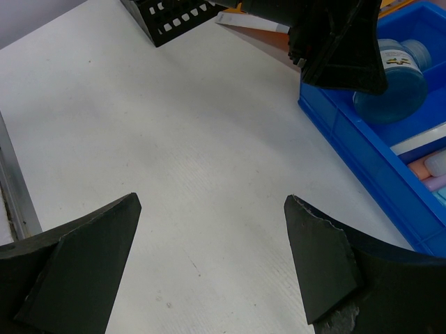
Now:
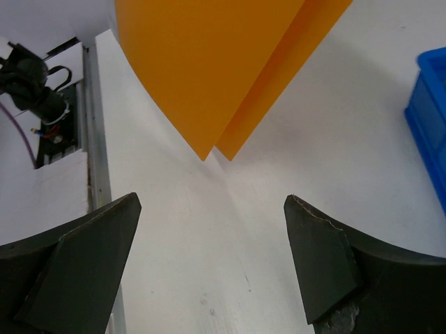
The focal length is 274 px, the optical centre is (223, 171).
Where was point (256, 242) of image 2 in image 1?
[197, 231]
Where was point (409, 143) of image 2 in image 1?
[306, 124]
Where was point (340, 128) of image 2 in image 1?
[251, 120]
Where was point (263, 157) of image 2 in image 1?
[190, 155]
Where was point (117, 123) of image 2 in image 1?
[33, 146]
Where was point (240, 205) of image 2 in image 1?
[177, 202]
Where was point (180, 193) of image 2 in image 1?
hidden
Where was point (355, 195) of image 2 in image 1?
[273, 173]
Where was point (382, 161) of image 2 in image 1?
[288, 141]
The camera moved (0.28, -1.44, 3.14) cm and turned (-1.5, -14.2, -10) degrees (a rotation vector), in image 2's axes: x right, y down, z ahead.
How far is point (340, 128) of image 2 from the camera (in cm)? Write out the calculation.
In image 1: (251, 120)
Lens distortion: small
Corrected for the turn = (251, 120) rotated by (1.5, 14.2, 10) degrees = (333, 121)
Shift in x = 333 − 340 = -7 px, too small to triangulate
Depth ≈ 36.7 cm
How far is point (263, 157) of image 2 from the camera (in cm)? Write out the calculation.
In image 1: (190, 155)
Lens distortion: small
Corrected for the turn = (190, 155) rotated by (1.5, 14.2, 10) degrees = (262, 148)
Shift in y = 148 − 157 = -9 px, too small to triangulate
Depth ≈ 38.1 cm
